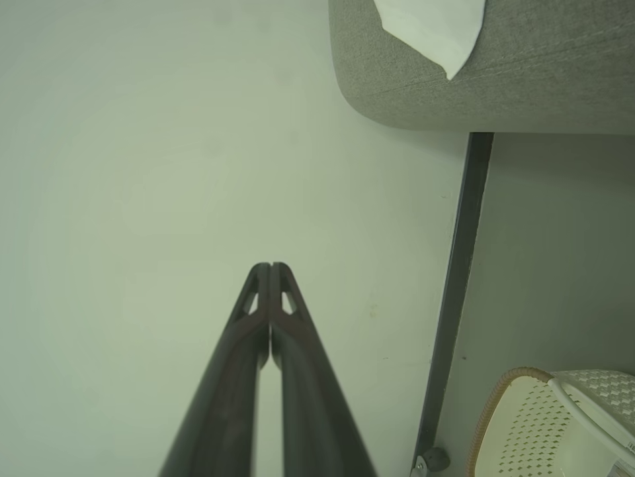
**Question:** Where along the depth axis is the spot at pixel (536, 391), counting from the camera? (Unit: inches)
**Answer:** The distance between the lens and the spot at pixel (536, 391) is 17.5 inches.

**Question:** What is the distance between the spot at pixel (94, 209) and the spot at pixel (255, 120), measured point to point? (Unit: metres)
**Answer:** Straight-line distance, the spot at pixel (94, 209) to the spot at pixel (255, 120): 0.299 metres.

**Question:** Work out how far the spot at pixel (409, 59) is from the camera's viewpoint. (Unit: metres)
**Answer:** Seen from the camera, the spot at pixel (409, 59) lies at a depth of 0.266 metres.

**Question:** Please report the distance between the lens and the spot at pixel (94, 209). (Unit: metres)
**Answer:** The spot at pixel (94, 209) has a depth from the camera of 0.497 metres.

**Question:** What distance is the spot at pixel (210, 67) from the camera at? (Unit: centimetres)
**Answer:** The spot at pixel (210, 67) is at a depth of 48.0 centimetres.

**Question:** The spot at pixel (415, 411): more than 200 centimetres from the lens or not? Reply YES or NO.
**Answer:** NO

